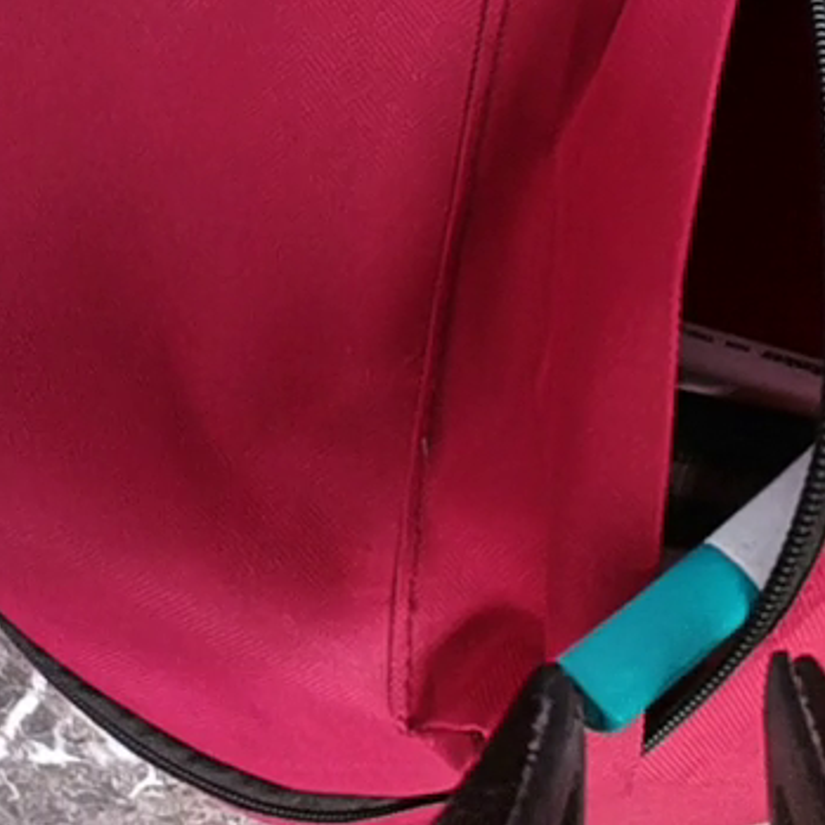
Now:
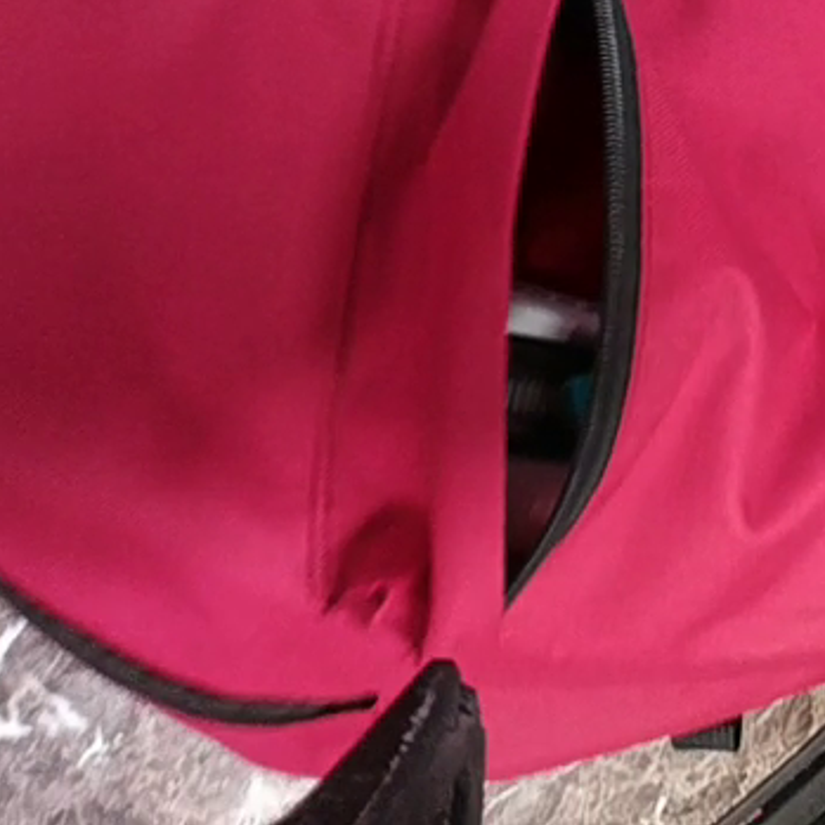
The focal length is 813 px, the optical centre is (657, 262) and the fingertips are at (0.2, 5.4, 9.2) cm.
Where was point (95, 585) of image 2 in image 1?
[130, 664]
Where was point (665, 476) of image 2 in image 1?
out of view
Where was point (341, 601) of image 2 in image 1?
[427, 726]
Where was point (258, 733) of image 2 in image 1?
[324, 823]
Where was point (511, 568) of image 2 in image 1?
[655, 716]
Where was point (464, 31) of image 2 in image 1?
out of view
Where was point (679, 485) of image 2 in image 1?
out of view
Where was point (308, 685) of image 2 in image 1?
[385, 787]
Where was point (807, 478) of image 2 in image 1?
out of view
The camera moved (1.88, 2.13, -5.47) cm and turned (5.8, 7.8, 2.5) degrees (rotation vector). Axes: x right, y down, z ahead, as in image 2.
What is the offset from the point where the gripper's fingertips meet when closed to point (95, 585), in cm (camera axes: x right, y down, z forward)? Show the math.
Match in image 1: (130, 664)
Lens distortion: too large to triangulate
Depth by eye ≈ 16.2 cm
Right of the camera ≈ -14.4 cm
Down from the camera ≈ 8.3 cm
Offset = (right, down, depth) - fingertips = (-14.4, 8.3, 16.2) - (0.2, 5.4, 9.2) = (-14.6, 2.9, 7.0) cm
Between the fingers? no
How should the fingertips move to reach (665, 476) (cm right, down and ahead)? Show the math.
Match in image 1: out of view, so can't triangulate
Depth by eye ≈ 17.7 cm
Right of the camera = (x - centre x) · depth / focal length = (665 - 657) · 17.7 / 813 = 0.2 cm
Down from the camera = (y - centre y) · depth / focal length = (476 - 262) · 17.7 / 813 = 4.7 cm
Offset = (right, down, depth) - fingertips = (0.2, 4.7, 17.7) - (0.2, 5.4, 9.2) = (0.0, -0.7, 8.5) cm
Between the fingers? no
